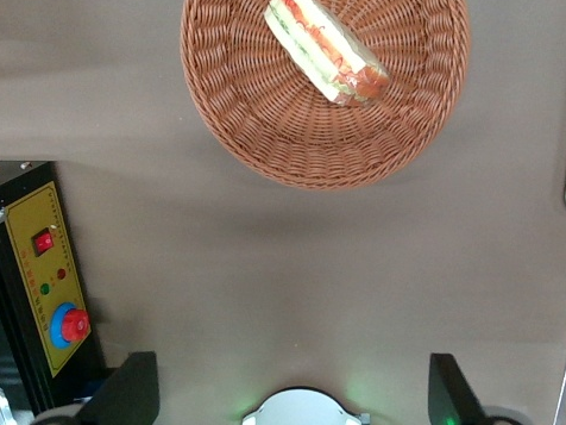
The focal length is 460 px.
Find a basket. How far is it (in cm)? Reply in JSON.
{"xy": [233, 111], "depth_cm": 52.0}
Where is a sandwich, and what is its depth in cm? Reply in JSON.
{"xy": [324, 42], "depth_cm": 41.9}
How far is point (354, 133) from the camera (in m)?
0.541
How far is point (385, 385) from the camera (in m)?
0.700
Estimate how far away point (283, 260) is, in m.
0.623
